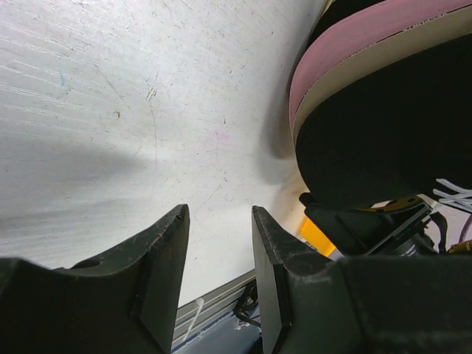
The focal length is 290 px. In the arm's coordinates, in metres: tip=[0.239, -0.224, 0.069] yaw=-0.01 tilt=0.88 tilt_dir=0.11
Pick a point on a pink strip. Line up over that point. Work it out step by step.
Pink strip: at (382, 20)
Going straight down, the gripper lands at: (156, 169)
Error right in the picture ≈ 0.103 m
Error up in the picture ≈ 0.071 m
Picture right, in the arm's axes = (cos(yaw), sin(yaw)) = (cos(-0.01), sin(-0.01)) = (1.000, -0.010)
Picture up, in the arm's axes = (-sin(yaw), cos(yaw)) = (0.010, 1.000)
Move = error right · picture right + error up · picture up = 0.103 · (1.000, -0.010) + 0.071 · (0.010, 1.000) = (0.104, 0.070) m
New position = tip + move = (0.239, -0.224) + (0.104, 0.070) = (0.343, -0.154) m
Distance to move = √(0.104² + 0.070²) = 0.125 m
Lined up before the move (within 0.02 m)? 0.125 ≥ 0.02, so no
